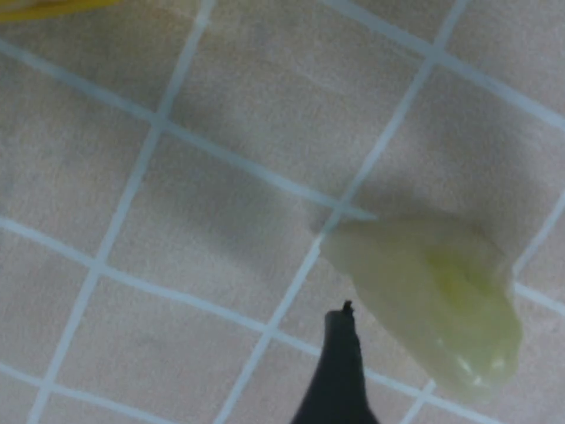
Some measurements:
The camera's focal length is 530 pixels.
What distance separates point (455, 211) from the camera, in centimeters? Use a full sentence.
The distance from the camera to point (455, 211) is 13.5 cm.

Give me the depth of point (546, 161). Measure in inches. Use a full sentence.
Relative to the camera, point (546, 161) sits at a depth of 5.2 in.

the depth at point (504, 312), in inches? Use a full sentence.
From where the picture was taken, point (504, 312) is about 5.1 in away.

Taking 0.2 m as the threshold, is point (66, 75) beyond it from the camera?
No.

